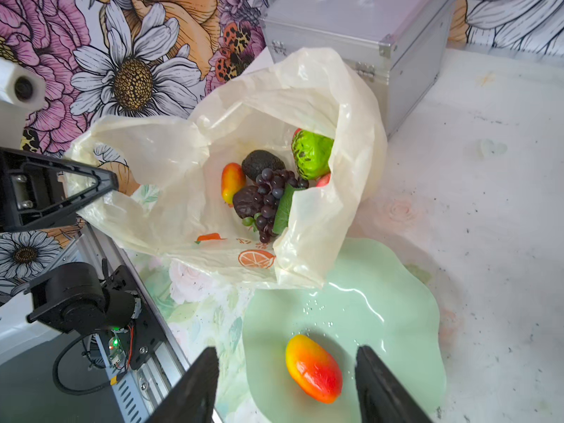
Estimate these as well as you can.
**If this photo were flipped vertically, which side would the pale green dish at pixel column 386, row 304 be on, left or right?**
right

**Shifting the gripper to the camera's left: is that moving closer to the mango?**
yes

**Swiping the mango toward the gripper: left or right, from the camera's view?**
right

